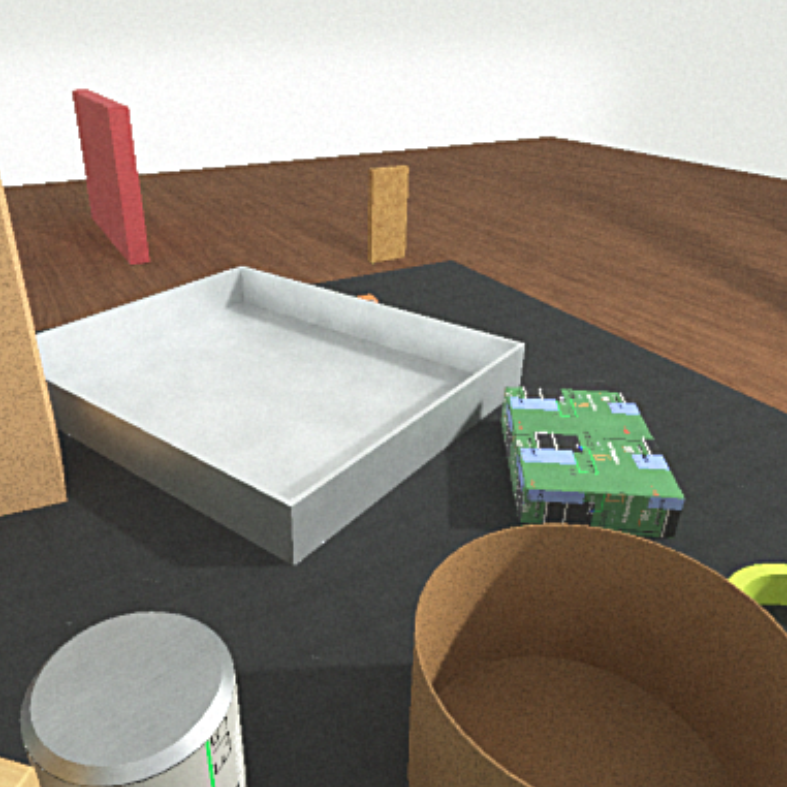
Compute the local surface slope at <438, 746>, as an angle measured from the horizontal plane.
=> 90 degrees.
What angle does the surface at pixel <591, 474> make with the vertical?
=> 90 degrees.
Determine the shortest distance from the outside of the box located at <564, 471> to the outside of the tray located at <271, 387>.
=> 0.6 in.
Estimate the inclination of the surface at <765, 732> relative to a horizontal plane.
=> 89 degrees.
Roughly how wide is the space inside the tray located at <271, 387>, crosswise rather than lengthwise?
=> 12.3 in.
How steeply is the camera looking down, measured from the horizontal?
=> 28 degrees.
